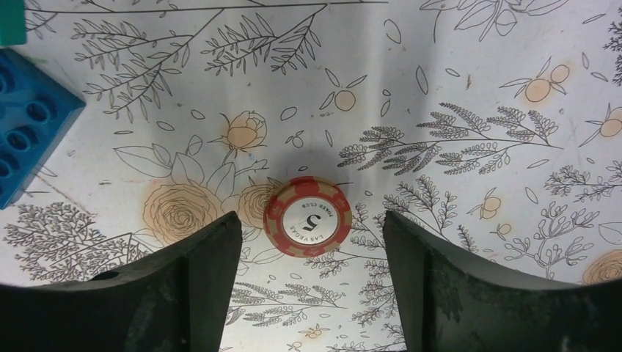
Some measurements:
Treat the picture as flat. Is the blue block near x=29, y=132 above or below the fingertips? above
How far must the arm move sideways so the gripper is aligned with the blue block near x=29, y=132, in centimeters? left: 11.3 cm
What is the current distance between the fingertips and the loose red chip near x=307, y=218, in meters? around 0.008 m
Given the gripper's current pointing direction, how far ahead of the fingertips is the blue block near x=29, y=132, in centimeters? around 1.3 cm
